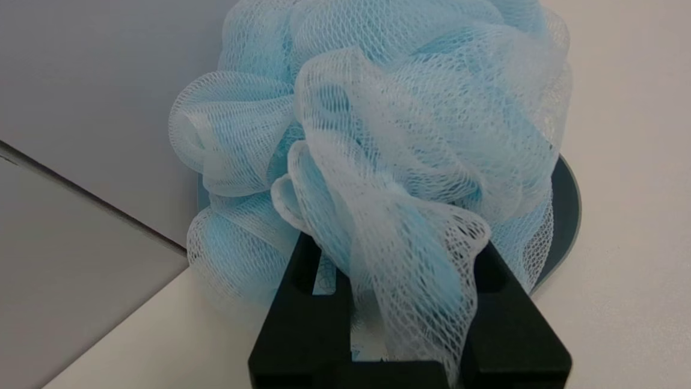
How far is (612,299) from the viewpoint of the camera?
0.537 ft

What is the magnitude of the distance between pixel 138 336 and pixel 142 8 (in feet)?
0.57

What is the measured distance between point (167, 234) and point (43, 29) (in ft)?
0.37

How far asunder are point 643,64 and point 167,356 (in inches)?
12.23

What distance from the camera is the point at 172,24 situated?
0.14 m

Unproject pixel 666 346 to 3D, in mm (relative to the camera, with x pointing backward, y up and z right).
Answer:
(-151, -60, 127)

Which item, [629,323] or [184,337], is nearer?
[629,323]

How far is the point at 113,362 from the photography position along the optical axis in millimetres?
216

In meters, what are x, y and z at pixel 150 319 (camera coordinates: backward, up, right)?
(-0.223, -0.072, -0.112)

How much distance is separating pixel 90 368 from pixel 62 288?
2.37 inches

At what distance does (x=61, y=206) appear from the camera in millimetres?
161

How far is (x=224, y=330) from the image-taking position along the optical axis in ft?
0.68

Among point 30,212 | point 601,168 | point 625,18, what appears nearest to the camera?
point 30,212

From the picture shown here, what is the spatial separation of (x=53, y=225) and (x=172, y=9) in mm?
103

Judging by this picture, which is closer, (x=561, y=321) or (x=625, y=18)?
(x=561, y=321)

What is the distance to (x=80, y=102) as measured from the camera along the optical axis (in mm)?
141

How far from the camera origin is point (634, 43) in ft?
0.74

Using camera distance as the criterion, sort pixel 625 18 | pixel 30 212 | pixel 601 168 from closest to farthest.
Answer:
1. pixel 30 212
2. pixel 601 168
3. pixel 625 18

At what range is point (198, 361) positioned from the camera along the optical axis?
0.20m

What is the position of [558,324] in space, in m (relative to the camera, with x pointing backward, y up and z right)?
(-0.165, -0.056, 0.092)

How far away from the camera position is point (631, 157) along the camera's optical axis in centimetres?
19.2

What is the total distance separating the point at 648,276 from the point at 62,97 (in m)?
0.24
